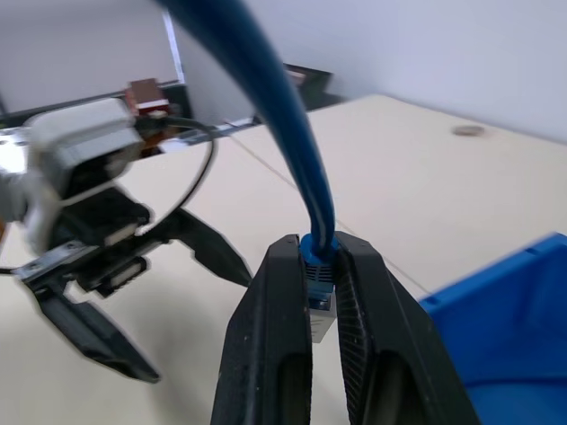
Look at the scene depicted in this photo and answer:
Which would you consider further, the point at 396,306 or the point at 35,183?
the point at 35,183

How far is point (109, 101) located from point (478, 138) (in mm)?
599

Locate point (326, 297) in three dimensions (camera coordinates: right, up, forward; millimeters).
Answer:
(11, -22, 93)

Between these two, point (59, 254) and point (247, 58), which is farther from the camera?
point (59, 254)

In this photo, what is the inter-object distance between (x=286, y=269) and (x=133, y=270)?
0.590 ft

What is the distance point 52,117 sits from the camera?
0.164 m

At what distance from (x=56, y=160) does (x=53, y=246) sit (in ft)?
0.247

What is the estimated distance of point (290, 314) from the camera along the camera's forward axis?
6.3cm

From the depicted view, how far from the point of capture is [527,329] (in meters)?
0.261

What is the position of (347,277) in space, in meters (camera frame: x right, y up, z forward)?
(0.014, -0.014, 0.076)

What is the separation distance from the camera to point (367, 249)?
3.23 inches

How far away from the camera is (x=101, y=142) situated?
6.75 inches

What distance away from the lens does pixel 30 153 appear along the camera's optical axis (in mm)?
171

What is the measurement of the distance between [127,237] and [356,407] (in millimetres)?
184

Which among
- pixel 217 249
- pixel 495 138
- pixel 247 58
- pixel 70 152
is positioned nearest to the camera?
pixel 247 58

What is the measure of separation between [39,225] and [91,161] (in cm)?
7.0

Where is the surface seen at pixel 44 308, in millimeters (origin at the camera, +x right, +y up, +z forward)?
(-121, -49, 175)

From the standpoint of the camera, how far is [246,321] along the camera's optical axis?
6.5 centimetres

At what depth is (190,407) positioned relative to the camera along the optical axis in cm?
24.8

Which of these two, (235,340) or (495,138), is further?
(495,138)

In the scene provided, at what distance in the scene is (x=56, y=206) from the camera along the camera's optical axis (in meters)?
0.191

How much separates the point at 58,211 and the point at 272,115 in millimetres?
186

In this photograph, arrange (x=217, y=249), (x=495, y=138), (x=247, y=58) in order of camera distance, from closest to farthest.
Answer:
(x=247, y=58), (x=217, y=249), (x=495, y=138)
